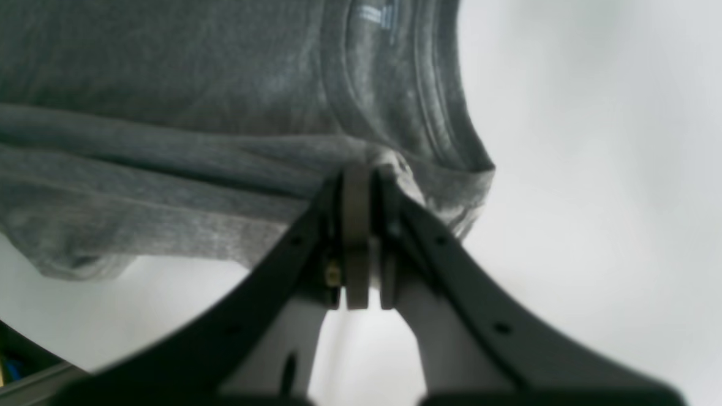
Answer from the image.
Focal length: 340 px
Q1. Let me know the depth of the spot at (695, 89).
A1. 167 mm

Q2. For this photo, is the spot at (286, 331) or the spot at (380, 341) closer to the camera?
A2. the spot at (286, 331)

Q3. Report the depth value at the spot at (686, 376).
A3. 164 mm

Q4. I'm checking: the spot at (613, 296) further than 83 mm from the camera?
A4. yep

Q5. How far off is the spot at (678, 282) from whoever took this picture?
A5. 166 mm

Q6. How far back from the lens is the spot at (665, 32)?
A6. 171 mm

